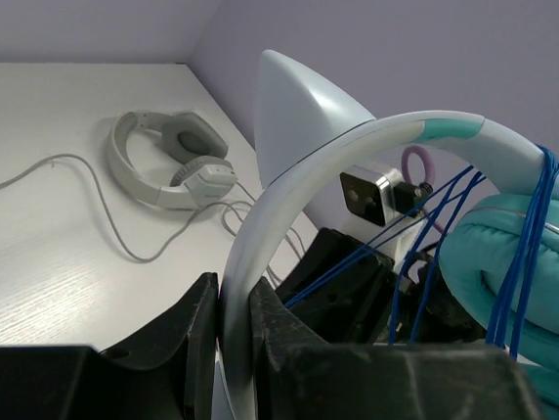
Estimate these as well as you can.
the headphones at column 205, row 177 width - 7.1 inches
